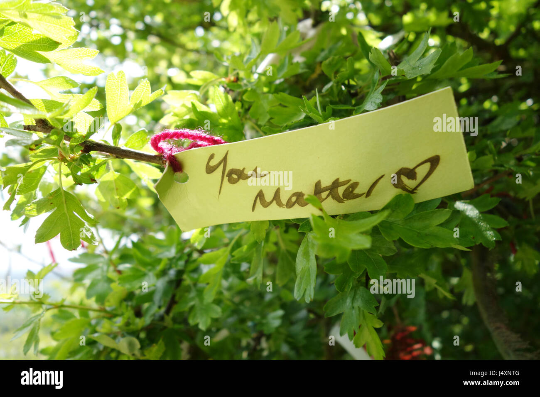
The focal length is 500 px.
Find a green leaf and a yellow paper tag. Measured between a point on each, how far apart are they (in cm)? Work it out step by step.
Green leaf: pixel (305, 269), depth ≈ 20.2 cm
Yellow paper tag: pixel (323, 167), depth ≈ 19.9 cm
Gap across the image ≈ 4.2 cm
Depth gap = 20.2 - 19.9 = 0.3 cm
Distance = sqrt(gap across the image^2 + depth gap^2) = sqrt(4.2^2 + 0.3^2) = 4.2 cm
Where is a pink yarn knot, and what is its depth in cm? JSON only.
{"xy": [174, 148], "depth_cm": 21.4}
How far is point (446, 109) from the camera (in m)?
0.179
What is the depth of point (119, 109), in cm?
21.3
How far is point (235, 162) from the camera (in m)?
0.205
